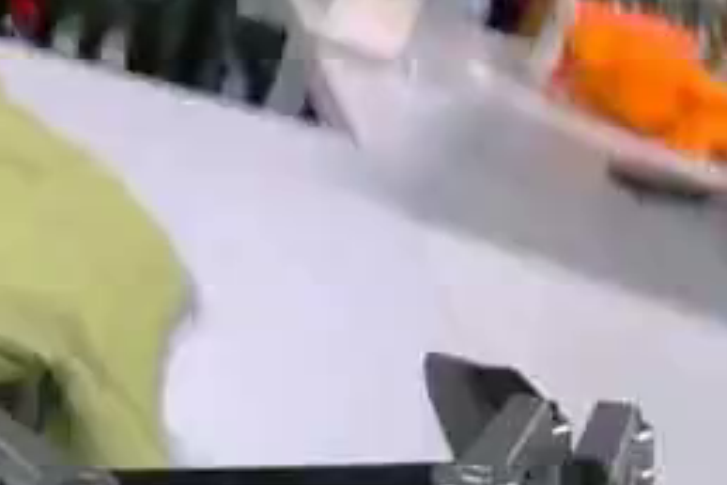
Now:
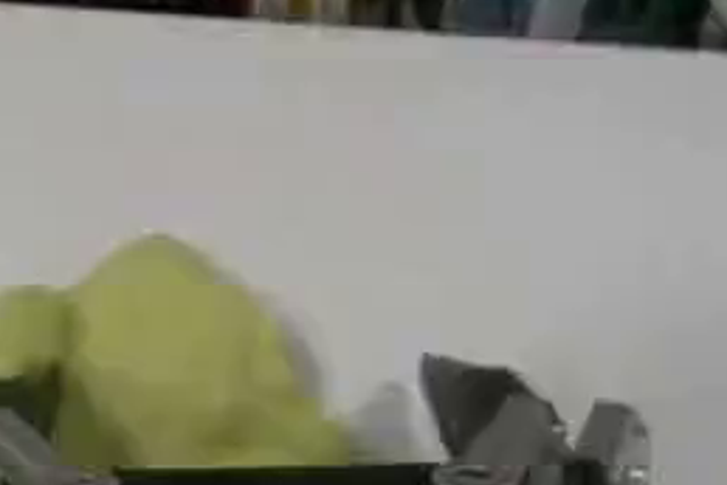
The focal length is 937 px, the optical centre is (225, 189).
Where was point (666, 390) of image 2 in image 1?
[158, 205]
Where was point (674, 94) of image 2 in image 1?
[235, 124]
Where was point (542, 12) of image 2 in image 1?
hidden
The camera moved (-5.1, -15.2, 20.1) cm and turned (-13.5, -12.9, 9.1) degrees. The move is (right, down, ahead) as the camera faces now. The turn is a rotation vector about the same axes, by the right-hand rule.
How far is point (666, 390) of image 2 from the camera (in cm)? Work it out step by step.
In image 1: (158, 205)
Lens distortion: small
Corrected for the turn = (158, 205) rotated by (13.5, 12.9, -9.1) degrees = (357, -26)
Disparity in y = -26 - 390 = -416 px
Pixels from centre = -26 - 189 = -215 px
Depth = (focal length * move down - pixels from centre * move ahead) / disparity = (937 * (-15.2) - (-215) * 20.1) / (-416) = (-14242.4 - (-4321.5)) / (-416) = -9920.9 / (-416) = 23.8 cm
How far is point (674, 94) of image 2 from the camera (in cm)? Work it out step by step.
In image 1: (235, 124)
Lens distortion: small
Corrected for the turn = (235, 124) rotated by (13.5, 12.9, -9.1) degrees = (426, -129)
Disparity in x = 426 - 674 = -248 px
Pixels from centre = 426 - 225 = 201 px
Depth = (focal length * move right - pixels from centre * move ahead) / disparity = (937 * (-5.1) - 201 * 20.1) / (-248) = (-4778.7 - 4040.1) / (-248) = -8818.8 / (-248) = 35.6 cm
